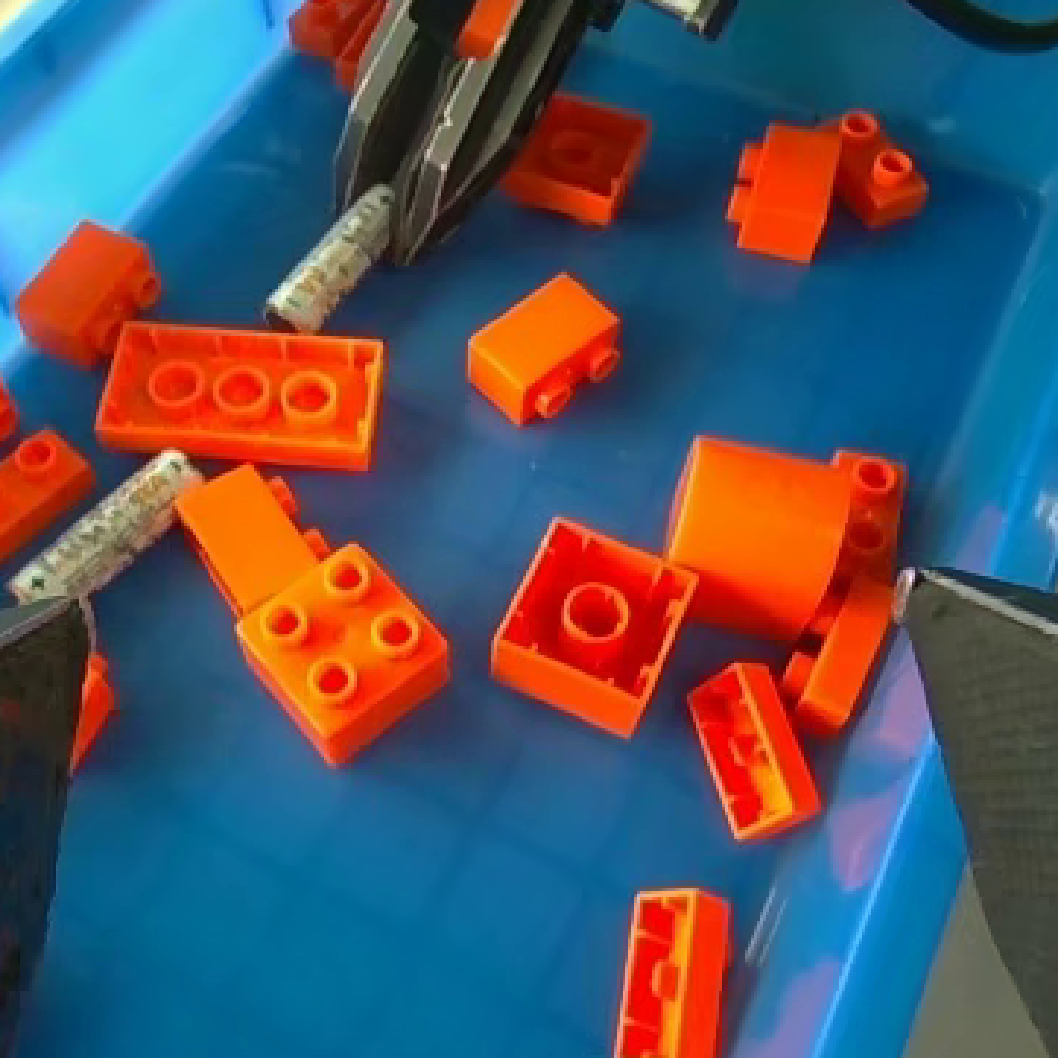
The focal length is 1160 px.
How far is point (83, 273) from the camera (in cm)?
26.1
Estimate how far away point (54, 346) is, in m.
0.262
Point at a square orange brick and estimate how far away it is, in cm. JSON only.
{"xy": [343, 647], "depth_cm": 21.6}
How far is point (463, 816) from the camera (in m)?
0.211
